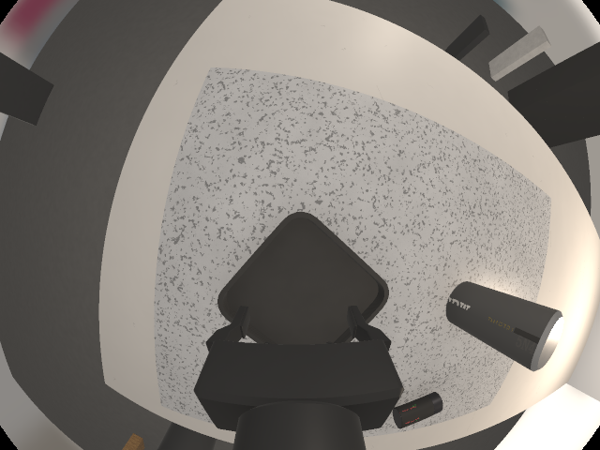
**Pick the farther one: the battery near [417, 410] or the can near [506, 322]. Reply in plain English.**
Out of the battery near [417, 410] and the can near [506, 322], the one further from the camera is the battery.

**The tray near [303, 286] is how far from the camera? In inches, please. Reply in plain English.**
From the lens, the tray near [303, 286] is about 7.6 inches away.

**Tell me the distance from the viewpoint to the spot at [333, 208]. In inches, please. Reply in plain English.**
From where the picture was taken, the spot at [333, 208] is about 7.8 inches away.

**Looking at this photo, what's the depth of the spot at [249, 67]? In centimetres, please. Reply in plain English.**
Looking through the camera, the spot at [249, 67] is about 19.2 centimetres away.

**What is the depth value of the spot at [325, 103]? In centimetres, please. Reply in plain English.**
The depth of the spot at [325, 103] is 19.5 centimetres.

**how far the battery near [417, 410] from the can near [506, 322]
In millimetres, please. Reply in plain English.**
Straight-line distance, the battery near [417, 410] to the can near [506, 322]: 163 millimetres.

